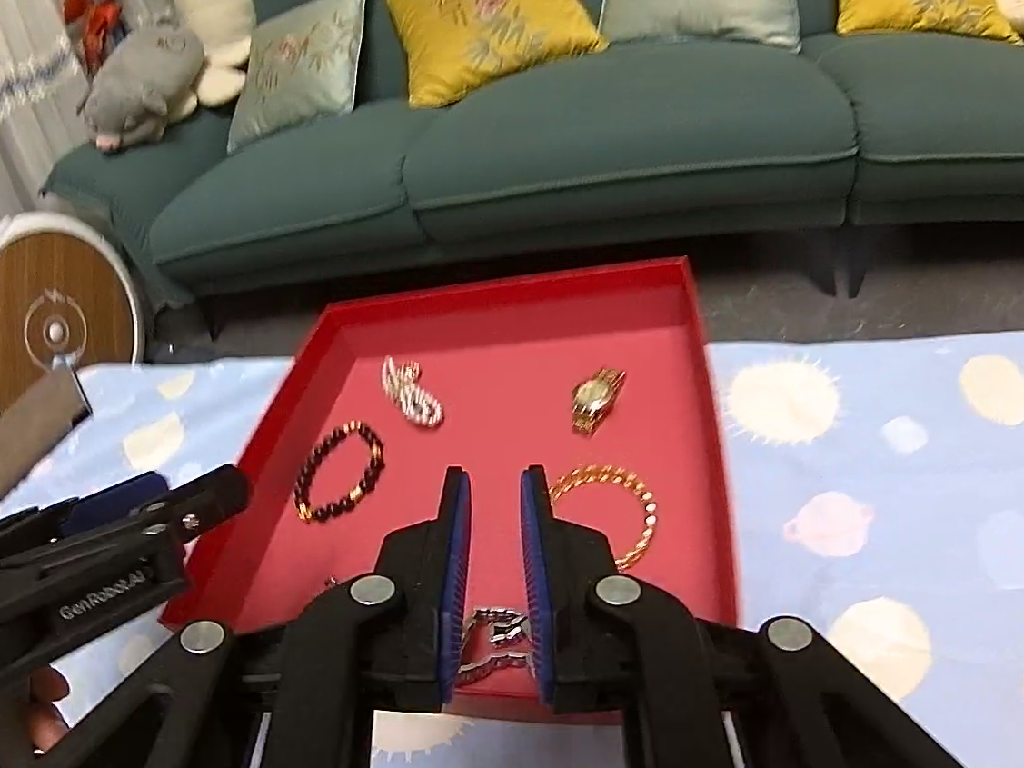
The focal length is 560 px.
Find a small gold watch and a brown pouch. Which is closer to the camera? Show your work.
Small gold watch: pixel (594, 396), depth ≈ 29.5 cm
Brown pouch: pixel (34, 425), depth ≈ 45.5 cm
Depths: 29.5 < 45.5
Closer to the camera: small gold watch
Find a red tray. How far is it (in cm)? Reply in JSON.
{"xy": [503, 351], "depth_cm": 36.6}
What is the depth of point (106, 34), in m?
1.24
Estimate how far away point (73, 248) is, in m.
0.98
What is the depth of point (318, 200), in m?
0.94
